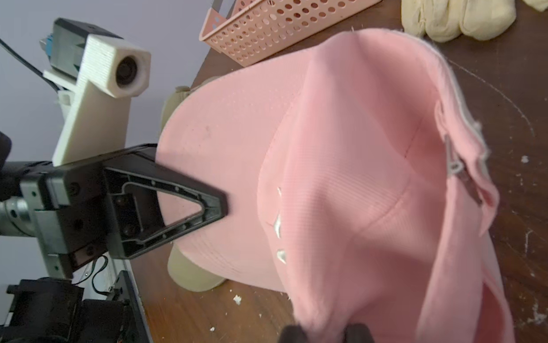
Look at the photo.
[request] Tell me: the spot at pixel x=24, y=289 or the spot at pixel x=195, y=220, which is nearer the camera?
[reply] spot at pixel x=195, y=220
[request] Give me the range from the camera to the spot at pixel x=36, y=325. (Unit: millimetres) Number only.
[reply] 428
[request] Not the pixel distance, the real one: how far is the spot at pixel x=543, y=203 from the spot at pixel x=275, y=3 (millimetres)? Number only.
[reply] 335
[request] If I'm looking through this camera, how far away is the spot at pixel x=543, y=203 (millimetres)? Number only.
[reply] 164
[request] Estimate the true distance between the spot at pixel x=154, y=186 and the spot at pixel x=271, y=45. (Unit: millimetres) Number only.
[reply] 319
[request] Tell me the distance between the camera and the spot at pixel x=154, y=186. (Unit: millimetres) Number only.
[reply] 201
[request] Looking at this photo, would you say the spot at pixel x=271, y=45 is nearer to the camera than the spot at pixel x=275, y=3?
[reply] nope
